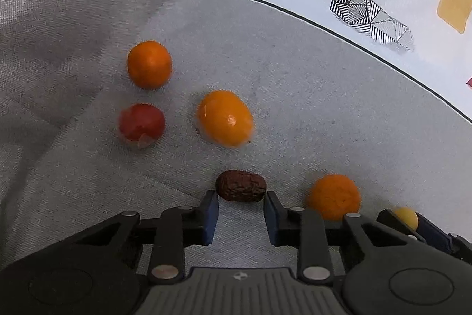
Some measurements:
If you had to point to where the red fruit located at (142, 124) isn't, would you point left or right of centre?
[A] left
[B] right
B
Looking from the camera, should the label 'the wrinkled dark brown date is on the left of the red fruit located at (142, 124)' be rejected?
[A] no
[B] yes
B
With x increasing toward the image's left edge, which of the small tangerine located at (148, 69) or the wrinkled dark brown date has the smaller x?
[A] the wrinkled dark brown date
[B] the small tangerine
A
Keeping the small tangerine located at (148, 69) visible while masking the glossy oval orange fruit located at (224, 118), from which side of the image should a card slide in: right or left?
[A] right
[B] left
A
